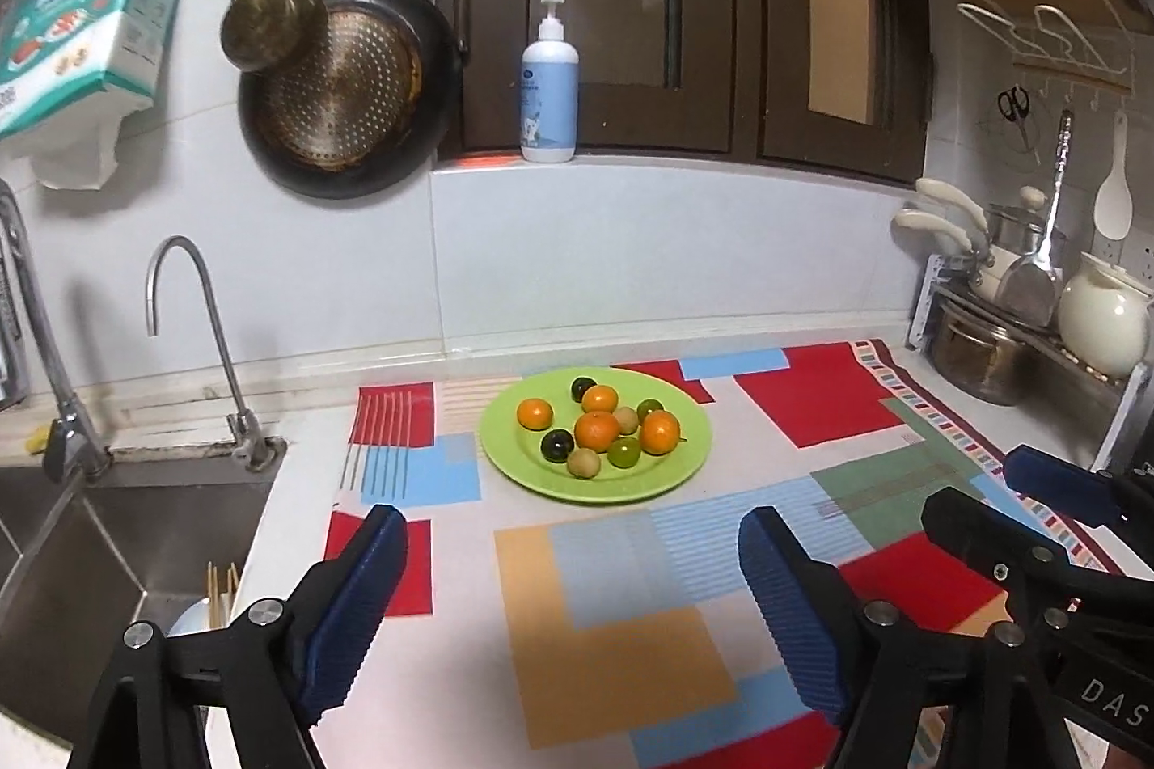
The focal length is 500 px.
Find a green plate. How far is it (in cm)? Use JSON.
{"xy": [509, 445], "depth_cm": 44.8}
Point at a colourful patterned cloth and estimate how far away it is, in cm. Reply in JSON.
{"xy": [572, 701], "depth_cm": 24.8}
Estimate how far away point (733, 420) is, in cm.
51.0
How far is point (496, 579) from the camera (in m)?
0.331
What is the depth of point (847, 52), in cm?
52.8
